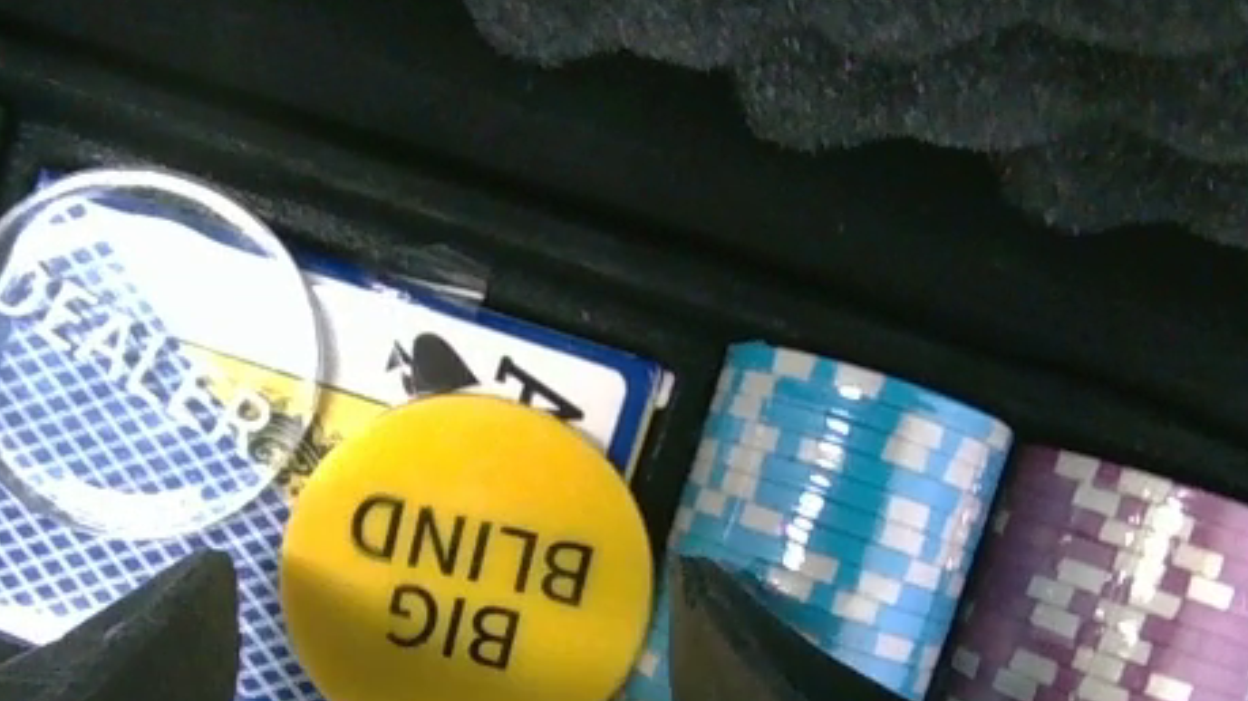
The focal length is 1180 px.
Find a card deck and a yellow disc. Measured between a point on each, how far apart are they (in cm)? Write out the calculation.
Card deck: at (25, 533), depth ≈ 16.4 cm
Yellow disc: at (466, 577), depth ≈ 15.5 cm
Gap in the image plane ≈ 6.2 cm
Depth gap = 16.4 - 15.5 = 0.9 cm
Total distance = sqrt(gap in the image plane^2 + depth gap^2) = sqrt(6.2^2 + 0.9^2) = 6.3 cm
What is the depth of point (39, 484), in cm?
16.2
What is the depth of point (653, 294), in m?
0.155
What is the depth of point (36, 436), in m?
0.161
